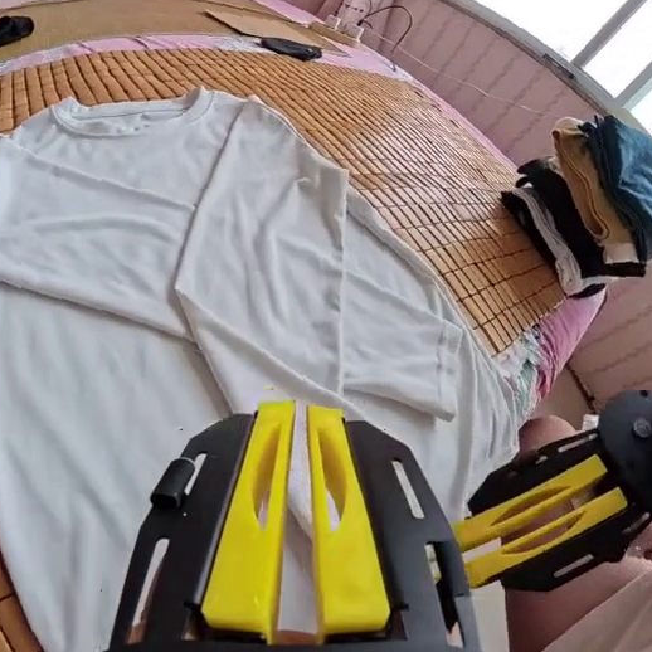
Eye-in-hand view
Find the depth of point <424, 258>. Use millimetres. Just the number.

466

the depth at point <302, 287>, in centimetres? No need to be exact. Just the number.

34

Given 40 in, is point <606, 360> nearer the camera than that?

no

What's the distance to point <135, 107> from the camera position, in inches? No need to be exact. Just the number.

17

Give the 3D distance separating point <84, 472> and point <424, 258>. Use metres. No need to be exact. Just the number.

0.44

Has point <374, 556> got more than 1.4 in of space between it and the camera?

yes

